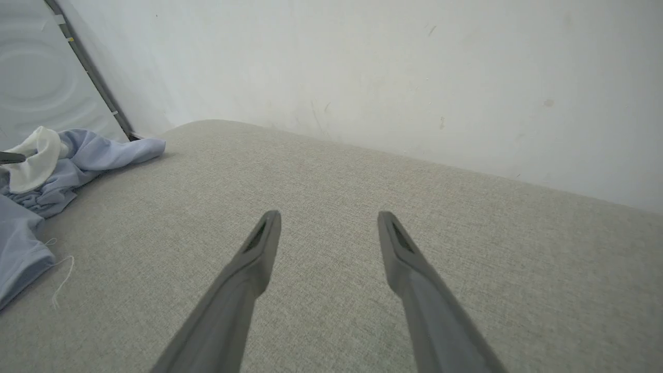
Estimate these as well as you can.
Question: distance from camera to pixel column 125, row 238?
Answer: 23.9 cm.

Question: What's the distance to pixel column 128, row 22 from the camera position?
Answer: 81.6 cm.

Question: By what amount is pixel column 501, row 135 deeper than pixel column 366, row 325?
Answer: 20.8 cm.

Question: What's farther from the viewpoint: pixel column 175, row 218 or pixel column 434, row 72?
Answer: Pixel column 434, row 72.

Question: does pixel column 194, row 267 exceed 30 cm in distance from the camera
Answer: No.

